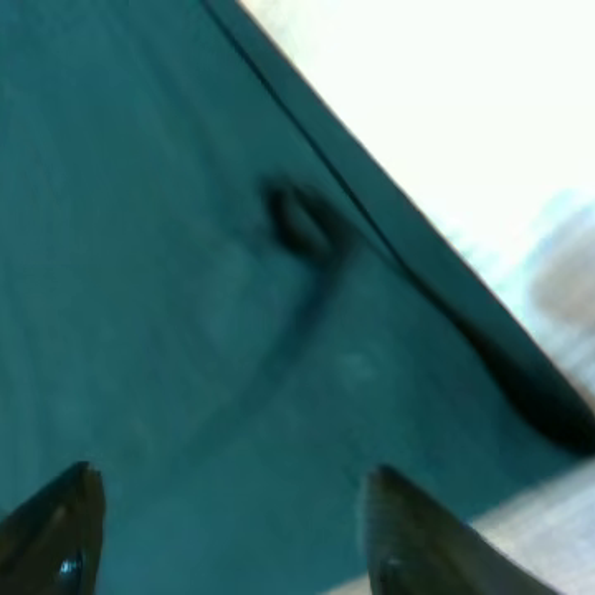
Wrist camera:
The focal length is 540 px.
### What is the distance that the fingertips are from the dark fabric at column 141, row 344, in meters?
~0.161 m

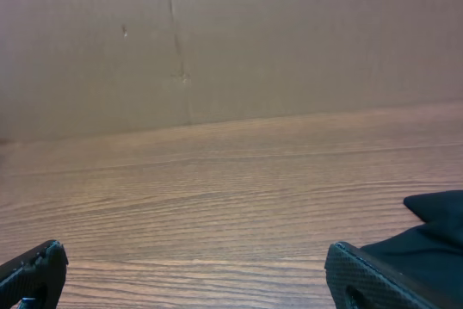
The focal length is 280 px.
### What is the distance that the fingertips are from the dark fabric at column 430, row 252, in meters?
~0.301 m

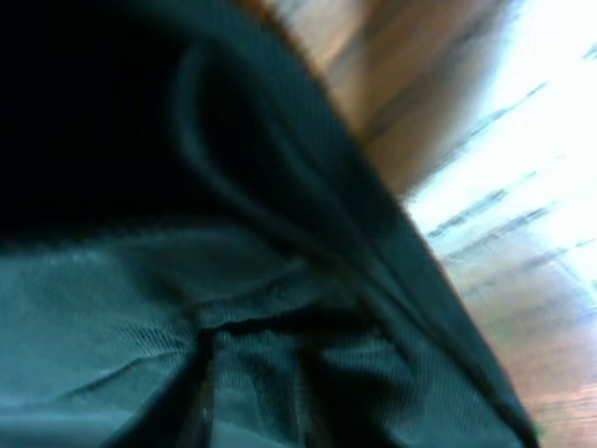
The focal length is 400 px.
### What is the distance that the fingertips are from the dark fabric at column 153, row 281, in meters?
~0.034 m

